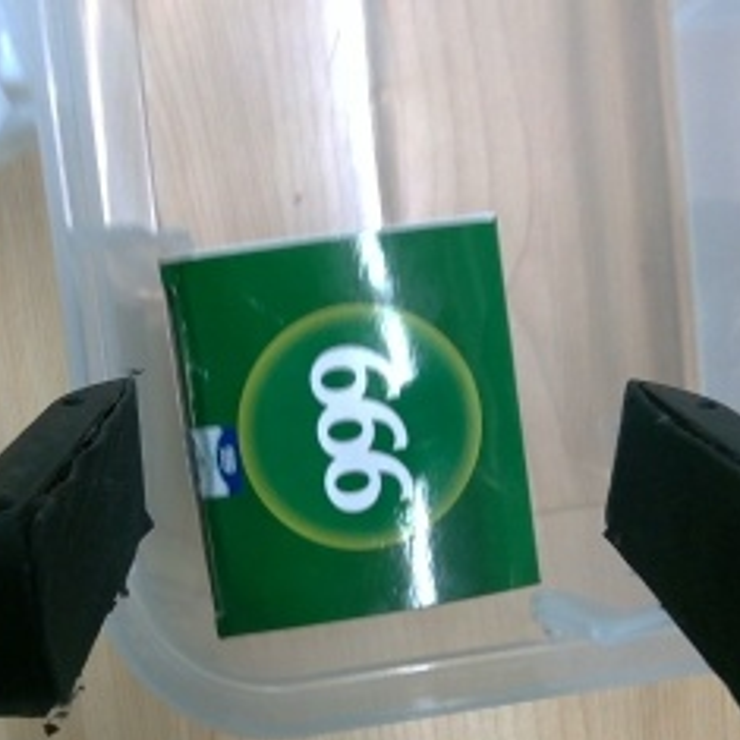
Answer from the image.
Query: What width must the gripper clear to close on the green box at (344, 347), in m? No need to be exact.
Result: 0.07 m
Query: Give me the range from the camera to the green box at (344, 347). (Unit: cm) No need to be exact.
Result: 15 cm
